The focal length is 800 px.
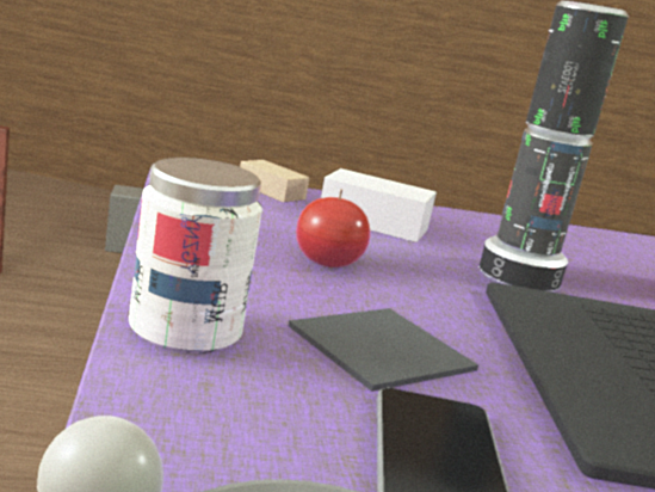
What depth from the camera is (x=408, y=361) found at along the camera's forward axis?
0.603 meters

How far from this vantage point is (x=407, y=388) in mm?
572

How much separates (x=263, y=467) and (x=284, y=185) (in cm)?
56.1

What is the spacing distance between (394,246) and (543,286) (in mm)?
164

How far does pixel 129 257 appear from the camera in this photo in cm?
71.3

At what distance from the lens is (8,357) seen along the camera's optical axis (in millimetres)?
1905

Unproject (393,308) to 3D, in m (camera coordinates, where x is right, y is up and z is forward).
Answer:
(0.058, -0.055, 0.713)

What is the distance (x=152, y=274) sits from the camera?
542 mm

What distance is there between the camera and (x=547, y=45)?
2.575 feet

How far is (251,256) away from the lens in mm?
561

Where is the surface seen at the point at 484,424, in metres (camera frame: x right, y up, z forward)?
(0.102, -0.116, 0.527)

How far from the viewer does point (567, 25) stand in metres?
0.759

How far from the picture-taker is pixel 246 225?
542mm

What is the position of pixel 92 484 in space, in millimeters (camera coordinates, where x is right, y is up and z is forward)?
(-100, -102, 338)
